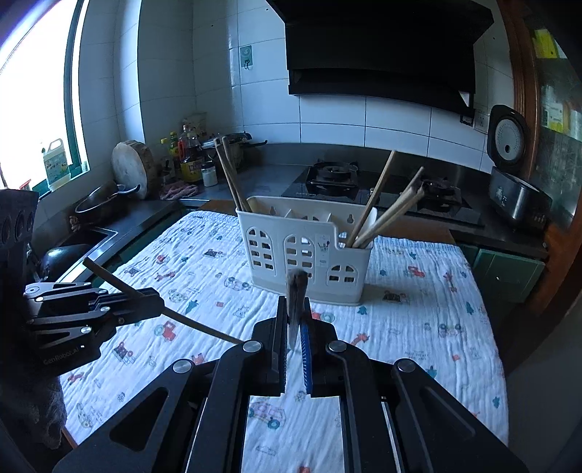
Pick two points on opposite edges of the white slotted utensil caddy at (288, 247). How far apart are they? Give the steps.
Actual size ≈ 18.2 cm
Edges: (245, 243), (369, 256)
Apparent size = √((369 - 245)² + (256 - 243)²) = 125 px
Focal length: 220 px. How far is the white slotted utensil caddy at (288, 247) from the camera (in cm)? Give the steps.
Depth = focal length · actual size / apparent size = 220 · 18.2 / 125 = 32.0 cm
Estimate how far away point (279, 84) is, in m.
0.920
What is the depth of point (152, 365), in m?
0.243
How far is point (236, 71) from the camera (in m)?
0.921
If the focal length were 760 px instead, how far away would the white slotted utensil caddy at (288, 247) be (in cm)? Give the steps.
Depth = focal length · actual size / apparent size = 760 · 18.2 / 125 = 110.7 cm
